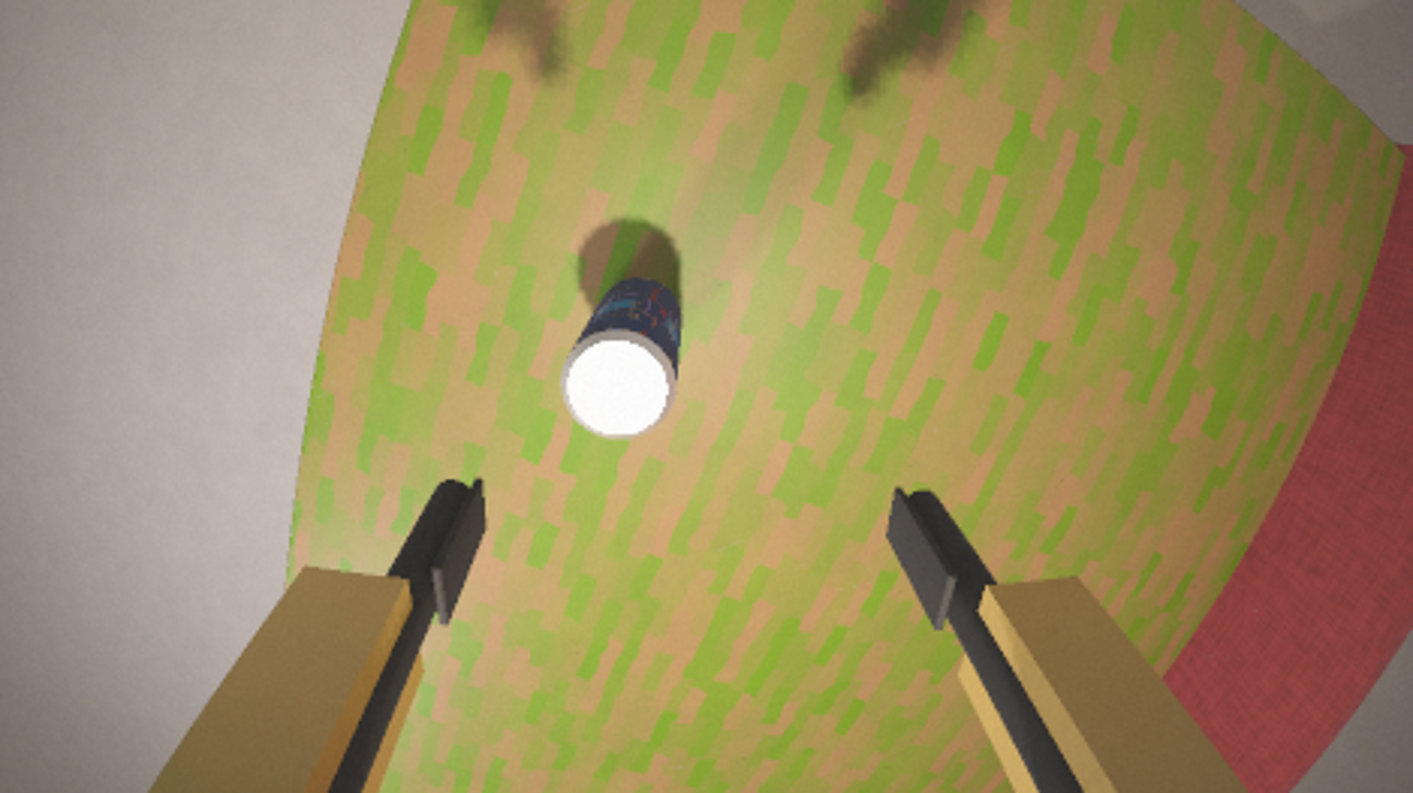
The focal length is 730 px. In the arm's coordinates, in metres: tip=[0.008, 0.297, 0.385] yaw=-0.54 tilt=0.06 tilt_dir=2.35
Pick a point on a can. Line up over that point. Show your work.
Can: at (625, 360)
Spot straight below the gripper: (695, 272)
Gap right in the image: about -0.030 m
Gap up in the image: about -0.017 m
Image right, in the arm's axes = (cos(yaw), sin(yaw)) = (cos(-0.54), sin(-0.54)) = (0.858, -0.514)
Image up, in the arm's axes = (-sin(yaw), cos(yaw)) = (0.514, 0.858)
Move = gap right * image right + gap up * image up = -0.030 * (0.858, -0.514) + (-0.017) * (0.514, 0.858) = (-0.034, 0.001) m
Goal = tip + move = (0.008, 0.297) + (-0.034, 0.001) = (-0.026, 0.298) m
Length of the move = sqrt((-0.034)^2 + 0.001^2) = 0.034 m
Lined up already (within 0.02 m)? 0.034 >= 0.02, so no
